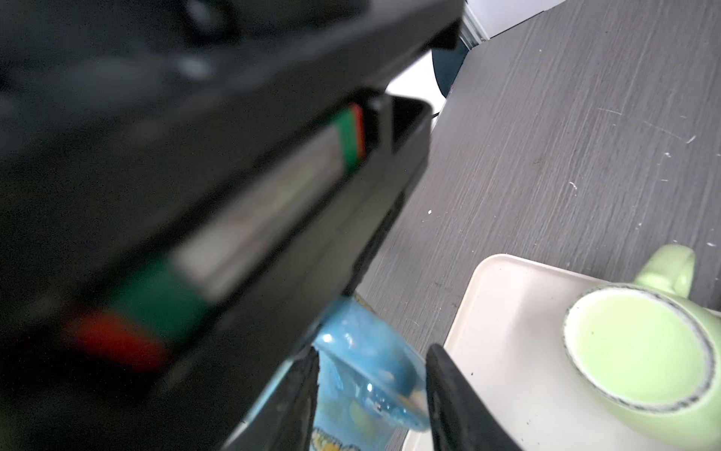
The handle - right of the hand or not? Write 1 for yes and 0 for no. 1
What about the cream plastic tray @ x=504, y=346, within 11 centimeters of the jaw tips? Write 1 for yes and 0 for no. 0
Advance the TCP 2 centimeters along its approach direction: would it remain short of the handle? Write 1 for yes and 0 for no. 1
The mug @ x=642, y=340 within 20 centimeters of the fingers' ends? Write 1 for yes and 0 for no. 1
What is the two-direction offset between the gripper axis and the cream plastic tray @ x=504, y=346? right: 14.6 centimeters and down: 15.0 centimeters
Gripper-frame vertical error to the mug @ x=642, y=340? down: 2.5 centimeters
